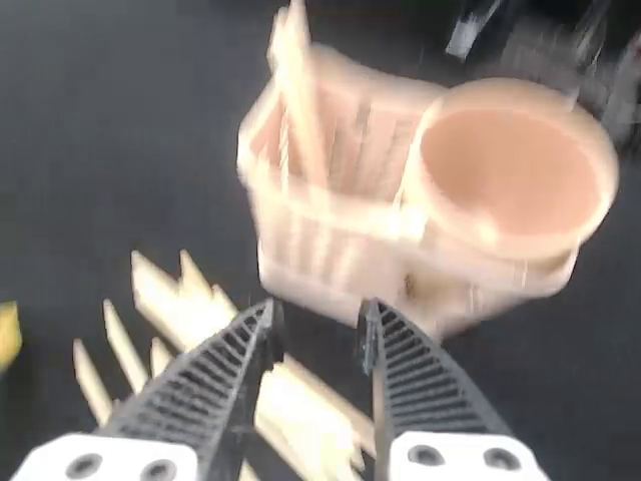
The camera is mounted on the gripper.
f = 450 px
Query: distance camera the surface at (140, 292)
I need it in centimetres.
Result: approx. 31.6 centimetres
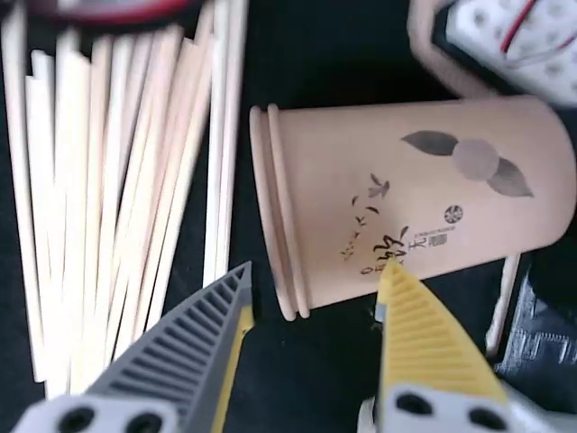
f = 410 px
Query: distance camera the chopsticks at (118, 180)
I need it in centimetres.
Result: approx. 19.0 centimetres
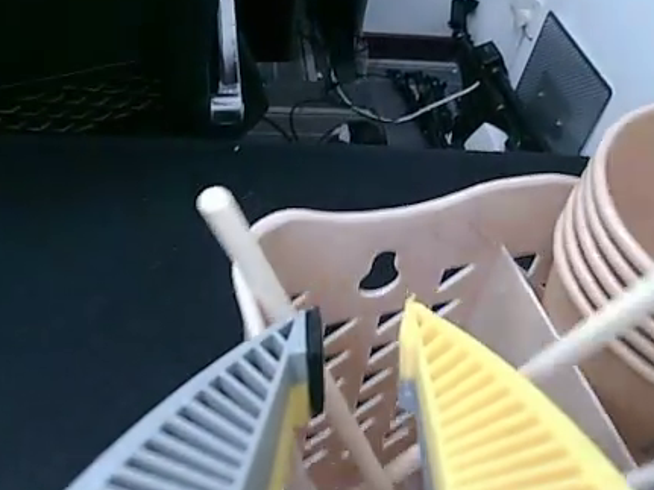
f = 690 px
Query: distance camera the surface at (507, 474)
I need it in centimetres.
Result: approx. 8.5 centimetres
